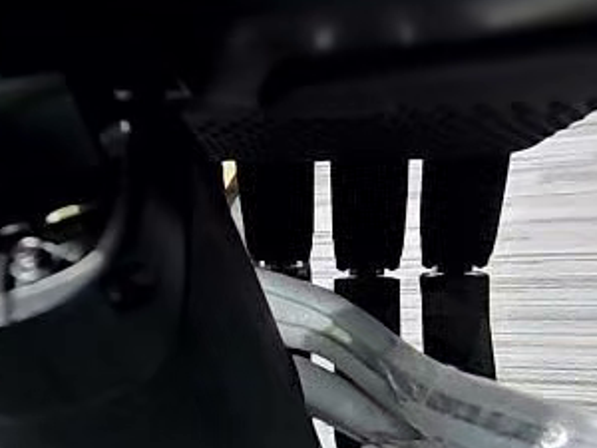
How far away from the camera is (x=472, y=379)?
0.331ft

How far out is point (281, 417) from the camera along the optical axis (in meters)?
0.073

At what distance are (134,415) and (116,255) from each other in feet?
0.057

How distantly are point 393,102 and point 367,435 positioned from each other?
0.066 meters

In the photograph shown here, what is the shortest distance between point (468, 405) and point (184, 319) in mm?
63

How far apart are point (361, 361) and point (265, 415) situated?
42mm

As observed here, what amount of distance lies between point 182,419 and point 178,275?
0.016 meters

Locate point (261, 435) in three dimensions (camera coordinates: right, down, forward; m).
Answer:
(-0.005, 0.026, 0.070)

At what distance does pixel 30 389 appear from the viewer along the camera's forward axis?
0.057m

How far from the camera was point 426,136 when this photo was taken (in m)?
0.077

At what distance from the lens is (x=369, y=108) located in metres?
0.066

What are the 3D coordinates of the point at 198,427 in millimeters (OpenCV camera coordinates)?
(-11, 22, 64)

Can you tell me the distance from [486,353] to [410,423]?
0.115 feet

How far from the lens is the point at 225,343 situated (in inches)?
2.51

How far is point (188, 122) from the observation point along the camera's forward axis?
63 mm

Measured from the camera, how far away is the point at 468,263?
12.9 centimetres

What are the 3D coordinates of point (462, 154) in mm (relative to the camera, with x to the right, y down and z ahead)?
(22, -9, 85)

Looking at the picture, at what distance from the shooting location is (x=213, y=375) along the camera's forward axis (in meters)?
0.063
